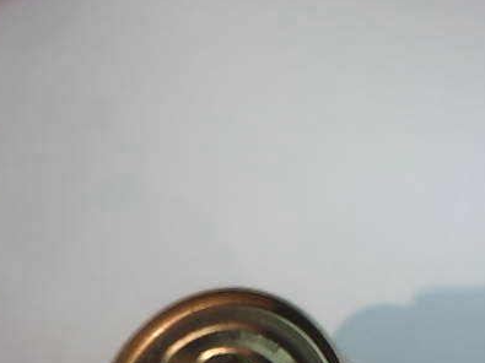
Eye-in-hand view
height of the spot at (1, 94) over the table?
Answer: Its height is 0.0 centimetres.
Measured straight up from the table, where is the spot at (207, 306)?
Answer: It's 17.5 centimetres up.
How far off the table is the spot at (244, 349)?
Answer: It's 17.5 centimetres up.
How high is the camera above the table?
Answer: It's 27.7 centimetres up.
